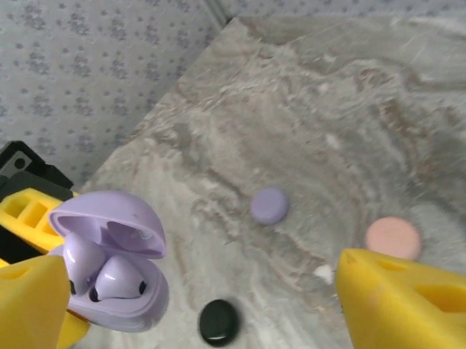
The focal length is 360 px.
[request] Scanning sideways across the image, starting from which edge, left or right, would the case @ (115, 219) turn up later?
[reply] Right.
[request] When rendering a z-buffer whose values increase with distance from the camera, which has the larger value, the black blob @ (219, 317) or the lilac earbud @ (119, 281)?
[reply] The black blob.
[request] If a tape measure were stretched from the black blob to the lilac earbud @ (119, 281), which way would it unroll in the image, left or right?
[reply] Left.
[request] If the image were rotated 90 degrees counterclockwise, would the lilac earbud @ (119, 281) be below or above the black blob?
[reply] Below.
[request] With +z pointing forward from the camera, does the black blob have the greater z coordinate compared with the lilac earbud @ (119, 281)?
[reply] Yes.
